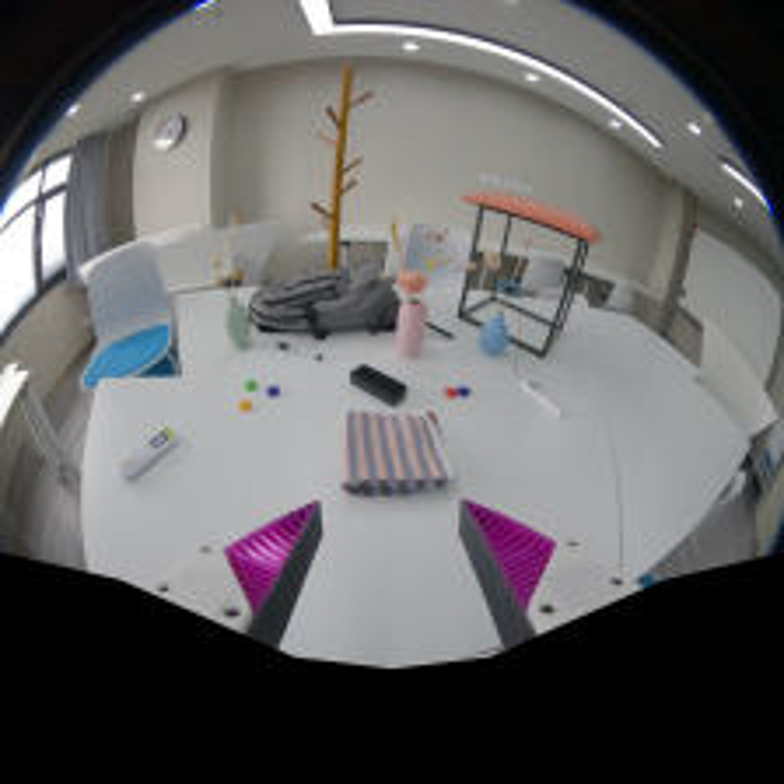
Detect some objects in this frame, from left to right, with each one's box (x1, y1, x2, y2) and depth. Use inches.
- white remote control: [119, 427, 178, 480]; 18.7 in
- green vase: [224, 294, 248, 350]; 28.8 in
- gray backpack: [248, 262, 399, 340]; 33.5 in
- striped folded cloth: [343, 410, 455, 497]; 20.9 in
- black case: [350, 364, 406, 406]; 26.8 in
- pink vase: [396, 301, 427, 357]; 30.1 in
- blue vase: [480, 312, 508, 357]; 33.3 in
- white chair: [522, 256, 567, 294]; 91.0 in
- white chair: [602, 280, 637, 315]; 101.6 in

